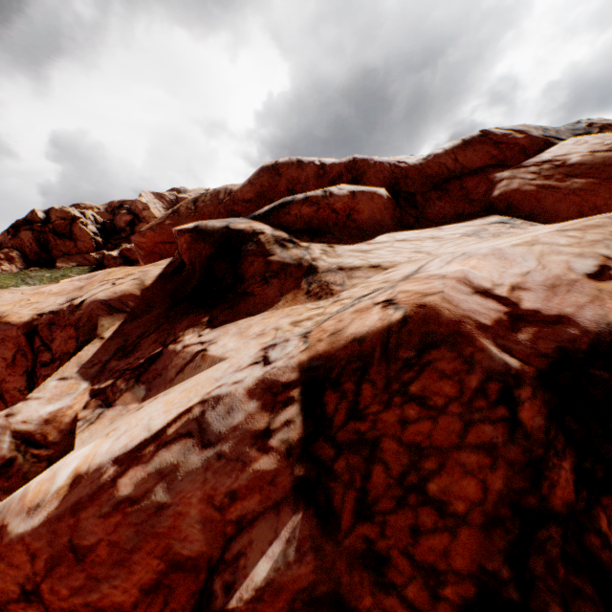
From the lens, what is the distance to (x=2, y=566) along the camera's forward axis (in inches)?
185

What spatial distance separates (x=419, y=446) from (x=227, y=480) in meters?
2.94

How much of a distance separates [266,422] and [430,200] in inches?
607

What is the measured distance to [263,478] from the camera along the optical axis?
472cm

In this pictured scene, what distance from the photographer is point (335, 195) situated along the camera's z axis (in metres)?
15.1

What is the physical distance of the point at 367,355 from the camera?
5.30 meters

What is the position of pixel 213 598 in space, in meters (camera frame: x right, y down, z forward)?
(-1.24, 3.93, 4.12)

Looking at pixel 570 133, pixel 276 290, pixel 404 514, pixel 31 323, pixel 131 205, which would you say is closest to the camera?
pixel 404 514

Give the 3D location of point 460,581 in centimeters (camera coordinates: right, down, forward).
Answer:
(176, 315, 350)

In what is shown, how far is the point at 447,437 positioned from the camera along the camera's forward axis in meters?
4.04

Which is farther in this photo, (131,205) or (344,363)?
(131,205)

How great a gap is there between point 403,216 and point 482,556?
15124 millimetres

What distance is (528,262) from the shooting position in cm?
577

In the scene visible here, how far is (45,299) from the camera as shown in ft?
54.3

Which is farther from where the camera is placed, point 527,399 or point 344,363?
point 344,363

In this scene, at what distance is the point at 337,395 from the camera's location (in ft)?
17.3

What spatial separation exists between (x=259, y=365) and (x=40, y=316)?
1427 cm

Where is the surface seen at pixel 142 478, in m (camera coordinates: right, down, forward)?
(-2.62, 2.76, 4.89)

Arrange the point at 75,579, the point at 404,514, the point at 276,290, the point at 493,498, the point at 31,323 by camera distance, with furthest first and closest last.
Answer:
the point at 31,323
the point at 276,290
the point at 75,579
the point at 404,514
the point at 493,498

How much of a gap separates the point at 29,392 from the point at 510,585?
61.0ft

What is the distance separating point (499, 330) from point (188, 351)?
8.51 meters

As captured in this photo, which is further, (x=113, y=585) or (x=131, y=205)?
(x=131, y=205)

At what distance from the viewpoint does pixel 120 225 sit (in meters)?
69.8
